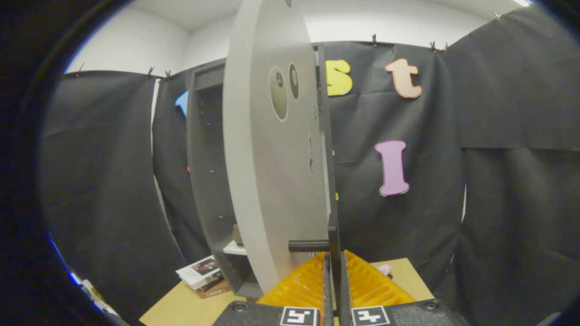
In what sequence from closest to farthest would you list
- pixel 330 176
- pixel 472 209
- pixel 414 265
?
1. pixel 330 176
2. pixel 472 209
3. pixel 414 265

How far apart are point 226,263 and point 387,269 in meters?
0.695

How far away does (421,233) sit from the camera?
3.017 ft

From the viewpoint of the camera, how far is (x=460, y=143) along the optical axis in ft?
2.698

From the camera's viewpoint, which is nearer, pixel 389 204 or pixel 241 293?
pixel 241 293

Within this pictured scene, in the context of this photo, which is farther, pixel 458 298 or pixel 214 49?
pixel 214 49

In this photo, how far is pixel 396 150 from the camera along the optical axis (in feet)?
3.017

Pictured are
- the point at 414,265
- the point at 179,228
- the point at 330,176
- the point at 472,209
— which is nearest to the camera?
the point at 330,176

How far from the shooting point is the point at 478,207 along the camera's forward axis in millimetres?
697

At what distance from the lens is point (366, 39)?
0.955 metres

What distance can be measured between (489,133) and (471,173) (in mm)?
299

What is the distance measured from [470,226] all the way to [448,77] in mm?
1027

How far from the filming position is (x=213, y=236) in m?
0.570

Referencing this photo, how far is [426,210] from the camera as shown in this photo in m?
0.906

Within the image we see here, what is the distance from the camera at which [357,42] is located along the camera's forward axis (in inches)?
36.96

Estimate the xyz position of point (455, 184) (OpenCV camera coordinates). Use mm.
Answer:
(909, 122, 844)

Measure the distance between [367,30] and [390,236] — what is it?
4.837ft

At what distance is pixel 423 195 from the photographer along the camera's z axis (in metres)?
0.907

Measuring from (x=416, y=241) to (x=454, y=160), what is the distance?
59.4 centimetres

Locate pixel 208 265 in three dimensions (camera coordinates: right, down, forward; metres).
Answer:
(-0.411, 0.525, 0.779)

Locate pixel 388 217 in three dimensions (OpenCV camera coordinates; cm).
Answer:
(51.9, 33.4, 95.4)

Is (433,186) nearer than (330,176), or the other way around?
(330,176)

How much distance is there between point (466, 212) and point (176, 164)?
1759 millimetres
